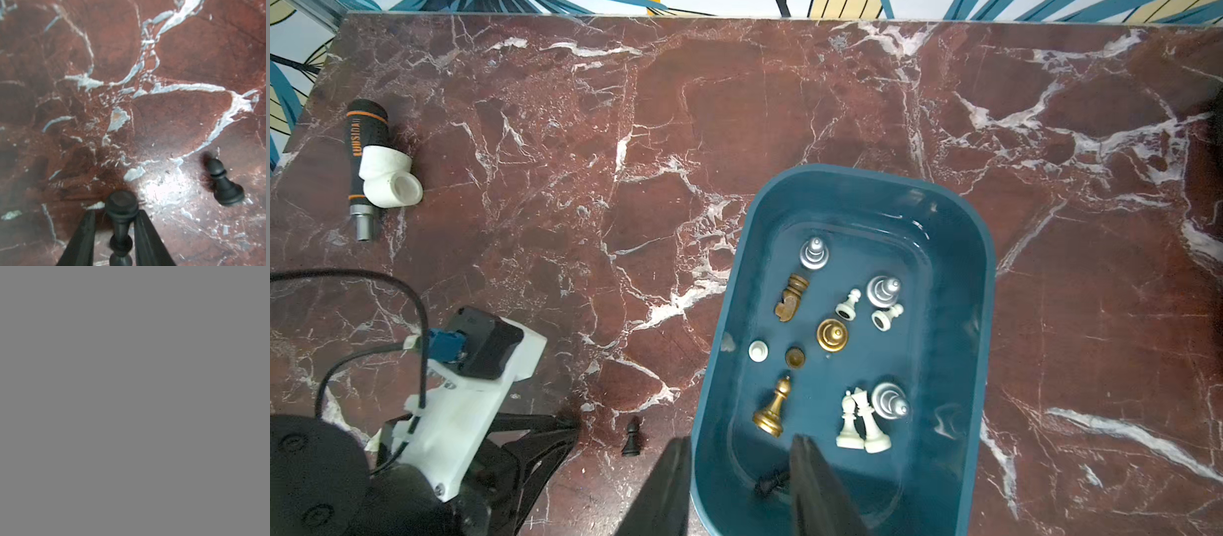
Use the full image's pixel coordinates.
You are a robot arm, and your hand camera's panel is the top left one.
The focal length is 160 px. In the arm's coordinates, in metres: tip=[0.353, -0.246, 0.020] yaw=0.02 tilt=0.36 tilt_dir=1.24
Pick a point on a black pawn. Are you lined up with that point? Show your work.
Black pawn: pixel (222, 181)
Where the gripper would land: (114, 216)
Offset right in the picture ≈ 0.062 m
Offset up in the picture ≈ 0.020 m
Picture right, in the arm's axes = (cos(yaw), sin(yaw)) = (cos(0.02), sin(0.02)) = (1.000, 0.020)
Picture up, in the arm's axes = (-sin(yaw), cos(yaw)) = (-0.020, 1.000)
Move = offset right × picture right + offset up × picture up = 0.062 × (1.000, 0.020) + 0.020 × (-0.020, 1.000) = (0.062, 0.021) m
Target = tip + move = (0.353, -0.246) + (0.062, 0.021) = (0.415, -0.225) m
Length of the move = √(0.062² + 0.021²) = 0.065 m
Lined up (within 0.02 m)? 0.065 ≥ 0.02, so no
